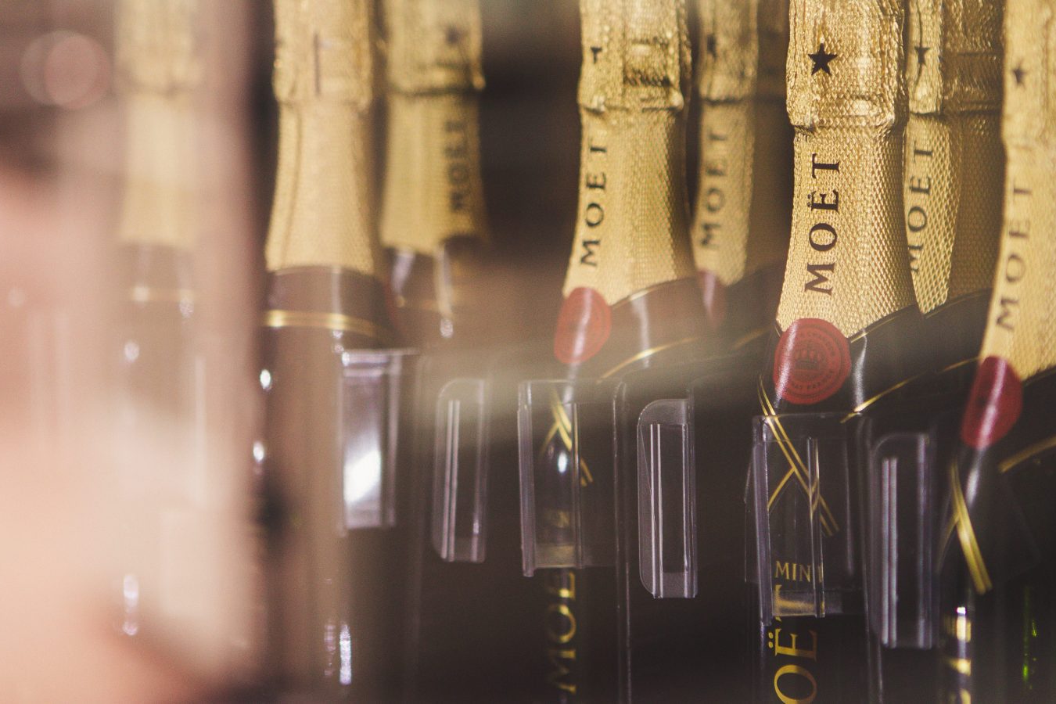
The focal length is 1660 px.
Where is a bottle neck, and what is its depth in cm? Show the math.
Pixel: (431, 173)
Edges: (426, 255), (436, 93)
Apparent span = √((436 − 426)² + (255 − 93)²) = 162 px
Actual span ≈ 5.2 cm
Distance from the camera = focal length × actual span / apparent span = 1660 × 5.2 / 162 = 53.3 cm
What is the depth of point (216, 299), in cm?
57.0
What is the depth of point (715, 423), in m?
0.451
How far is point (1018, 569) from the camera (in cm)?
39.6
